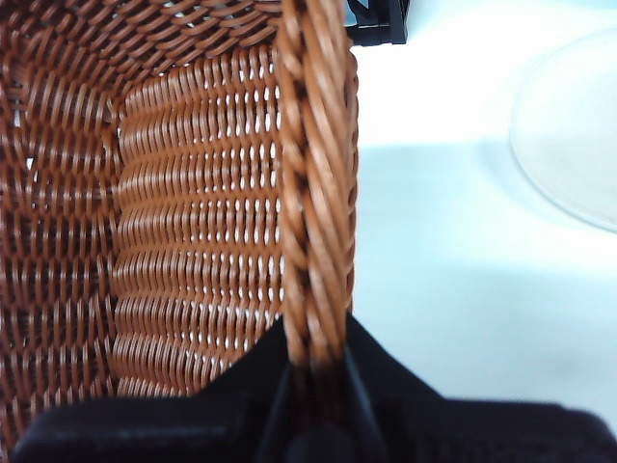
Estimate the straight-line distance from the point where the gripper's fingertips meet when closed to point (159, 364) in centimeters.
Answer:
13.6

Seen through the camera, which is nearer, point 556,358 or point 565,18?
point 556,358

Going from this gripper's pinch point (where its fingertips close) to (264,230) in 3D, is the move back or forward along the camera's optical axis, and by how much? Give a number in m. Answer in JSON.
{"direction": "forward", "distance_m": 0.073}

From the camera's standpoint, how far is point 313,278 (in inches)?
3.80

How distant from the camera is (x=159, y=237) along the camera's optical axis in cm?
23.5

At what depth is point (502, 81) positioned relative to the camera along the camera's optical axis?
1.399 feet

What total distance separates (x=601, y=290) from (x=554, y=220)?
64 millimetres

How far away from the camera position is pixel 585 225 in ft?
1.124

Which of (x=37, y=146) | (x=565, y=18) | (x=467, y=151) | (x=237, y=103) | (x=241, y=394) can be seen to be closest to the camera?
(x=241, y=394)

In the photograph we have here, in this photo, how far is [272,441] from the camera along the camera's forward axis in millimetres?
70

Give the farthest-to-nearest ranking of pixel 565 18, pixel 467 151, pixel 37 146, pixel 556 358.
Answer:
1. pixel 565 18
2. pixel 467 151
3. pixel 556 358
4. pixel 37 146

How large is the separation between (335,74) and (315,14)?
1.3 cm

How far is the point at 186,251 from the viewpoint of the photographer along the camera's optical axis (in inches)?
8.78

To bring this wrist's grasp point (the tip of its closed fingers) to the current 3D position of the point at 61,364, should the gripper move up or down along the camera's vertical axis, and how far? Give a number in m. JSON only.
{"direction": "down", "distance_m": 0.045}

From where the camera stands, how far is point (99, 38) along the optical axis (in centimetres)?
22.3

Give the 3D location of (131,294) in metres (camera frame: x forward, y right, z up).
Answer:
(0.247, -0.104, -0.037)

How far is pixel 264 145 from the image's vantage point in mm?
201

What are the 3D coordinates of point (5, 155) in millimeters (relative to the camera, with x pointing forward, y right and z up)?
(229, -163, 39)

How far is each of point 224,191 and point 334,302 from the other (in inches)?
5.08

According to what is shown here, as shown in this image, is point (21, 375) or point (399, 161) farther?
point (399, 161)

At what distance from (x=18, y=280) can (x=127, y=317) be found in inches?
2.28

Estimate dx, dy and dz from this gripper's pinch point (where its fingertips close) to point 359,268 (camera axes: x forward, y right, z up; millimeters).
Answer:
(261, 37, -4)

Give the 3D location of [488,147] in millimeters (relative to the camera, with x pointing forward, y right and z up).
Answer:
(399, 157, 76)

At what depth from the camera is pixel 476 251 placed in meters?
0.360

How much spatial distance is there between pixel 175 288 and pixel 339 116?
0.530 feet

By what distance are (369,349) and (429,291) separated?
0.272 m
